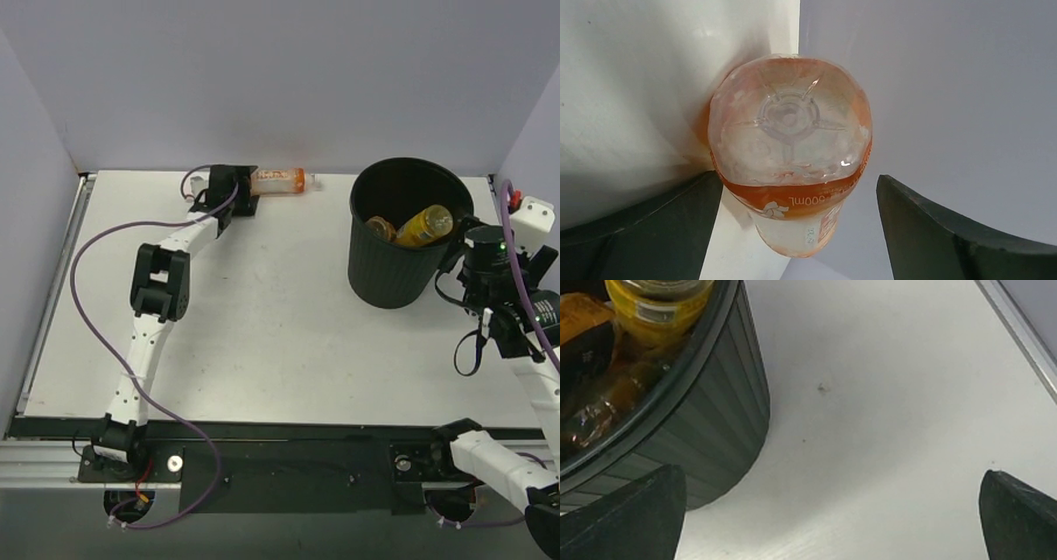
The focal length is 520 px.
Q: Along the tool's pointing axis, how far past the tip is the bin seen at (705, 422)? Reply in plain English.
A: Estimated 87 mm.
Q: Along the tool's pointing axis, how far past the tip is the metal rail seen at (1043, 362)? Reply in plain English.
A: Estimated 268 mm.
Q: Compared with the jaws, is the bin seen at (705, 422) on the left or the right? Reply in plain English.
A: Left!
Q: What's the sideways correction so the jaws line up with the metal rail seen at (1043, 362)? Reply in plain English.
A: Looks like 191 mm to the right.
